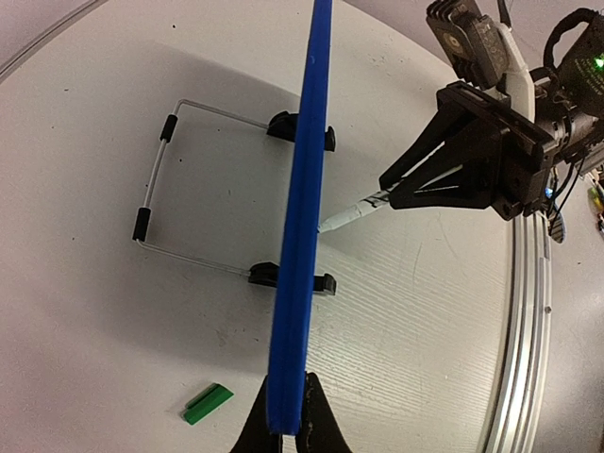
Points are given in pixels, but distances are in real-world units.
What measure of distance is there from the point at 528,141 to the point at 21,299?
0.392 metres

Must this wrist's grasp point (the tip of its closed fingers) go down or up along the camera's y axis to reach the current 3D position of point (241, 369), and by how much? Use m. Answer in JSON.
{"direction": "down", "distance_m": 0.066}

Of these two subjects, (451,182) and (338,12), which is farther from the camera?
(338,12)

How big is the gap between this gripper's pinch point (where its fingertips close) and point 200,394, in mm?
165

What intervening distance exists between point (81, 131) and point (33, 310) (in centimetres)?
17.7

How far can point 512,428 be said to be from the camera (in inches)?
10.60

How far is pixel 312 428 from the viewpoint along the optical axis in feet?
0.206

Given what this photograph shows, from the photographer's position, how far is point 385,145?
0.381 meters

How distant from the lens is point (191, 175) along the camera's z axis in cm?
28.6

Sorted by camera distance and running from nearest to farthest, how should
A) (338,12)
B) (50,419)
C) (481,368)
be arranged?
(50,419) → (481,368) → (338,12)

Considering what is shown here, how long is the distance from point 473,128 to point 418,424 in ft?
0.885

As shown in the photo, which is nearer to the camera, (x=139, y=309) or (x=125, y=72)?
(x=139, y=309)

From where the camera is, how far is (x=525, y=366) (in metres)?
0.308

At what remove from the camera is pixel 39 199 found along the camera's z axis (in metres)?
0.229

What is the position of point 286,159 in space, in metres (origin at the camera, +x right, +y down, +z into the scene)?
(-0.008, -0.062, 0.325)

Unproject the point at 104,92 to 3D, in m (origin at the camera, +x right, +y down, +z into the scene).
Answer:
(-0.208, -0.141, 0.291)

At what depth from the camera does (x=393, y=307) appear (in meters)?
0.297

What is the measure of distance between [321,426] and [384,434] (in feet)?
0.807

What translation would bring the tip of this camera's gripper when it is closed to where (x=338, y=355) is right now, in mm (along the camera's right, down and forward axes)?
(38, 66, 169)

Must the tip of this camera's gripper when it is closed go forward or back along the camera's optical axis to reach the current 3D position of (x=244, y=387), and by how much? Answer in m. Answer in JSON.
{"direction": "forward", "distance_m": 0.136}

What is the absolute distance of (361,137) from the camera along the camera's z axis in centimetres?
37.3

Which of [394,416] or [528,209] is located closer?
[528,209]

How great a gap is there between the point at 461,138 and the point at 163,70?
32.0 cm

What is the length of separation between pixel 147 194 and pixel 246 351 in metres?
0.159

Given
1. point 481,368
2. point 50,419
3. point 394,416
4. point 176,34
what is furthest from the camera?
point 176,34

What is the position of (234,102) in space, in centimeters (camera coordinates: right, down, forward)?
(-6.6, -13.1, 33.4)

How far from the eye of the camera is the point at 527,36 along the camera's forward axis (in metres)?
0.443
